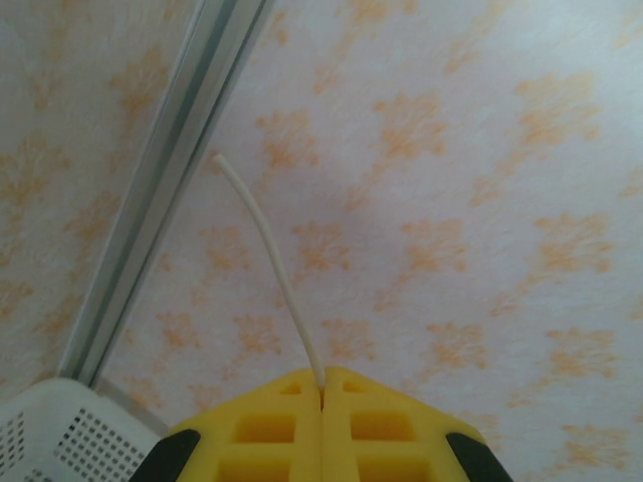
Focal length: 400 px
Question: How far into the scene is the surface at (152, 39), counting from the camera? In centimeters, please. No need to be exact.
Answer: Somewhere near 25 cm.

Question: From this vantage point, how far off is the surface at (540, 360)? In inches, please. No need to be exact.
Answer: Its depth is about 13 in.

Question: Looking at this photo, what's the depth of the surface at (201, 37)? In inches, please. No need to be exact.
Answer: Depth: 11 in.

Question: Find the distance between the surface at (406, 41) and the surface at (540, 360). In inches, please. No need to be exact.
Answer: I'd say 11 in.

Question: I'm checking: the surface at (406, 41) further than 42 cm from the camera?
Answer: no

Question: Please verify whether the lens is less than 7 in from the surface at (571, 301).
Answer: no

